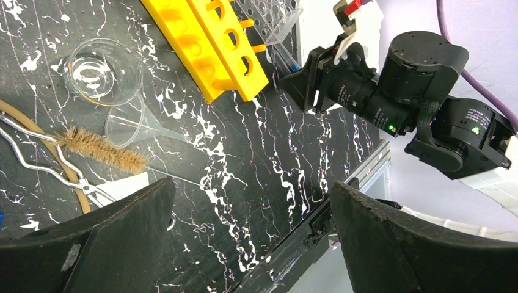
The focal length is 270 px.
(1) From the jaws, how far left or right is the brush at (x=78, y=140)? Roughly is fine.
Solution: 7 inches to the left
(2) fingers to the funnel at (x=128, y=117) how far
Roughly is fine.
Solution: 9 inches
(3) Distance of the brush at (x=78, y=140) from the lens? Roughly is fine.
Solution: 10 inches
